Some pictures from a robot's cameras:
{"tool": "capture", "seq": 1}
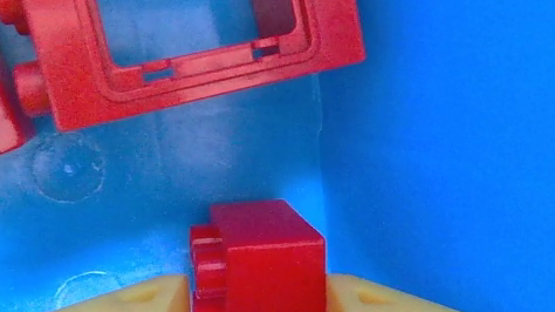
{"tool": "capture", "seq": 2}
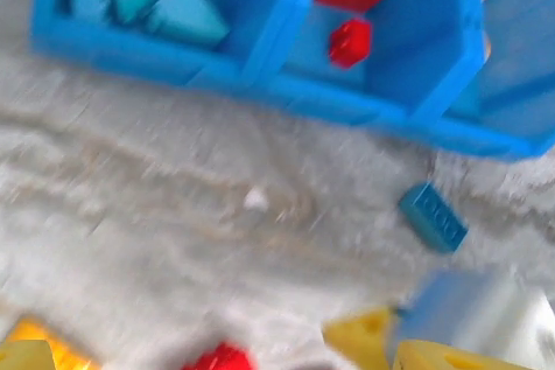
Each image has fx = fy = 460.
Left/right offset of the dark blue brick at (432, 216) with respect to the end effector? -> 19.3 cm right
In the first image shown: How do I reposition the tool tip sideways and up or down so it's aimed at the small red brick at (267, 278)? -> 0.2 cm right, 1.0 cm up
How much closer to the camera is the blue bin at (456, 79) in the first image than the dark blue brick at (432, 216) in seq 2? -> 34.0 cm
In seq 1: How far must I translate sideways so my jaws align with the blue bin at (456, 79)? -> 3.4 cm right
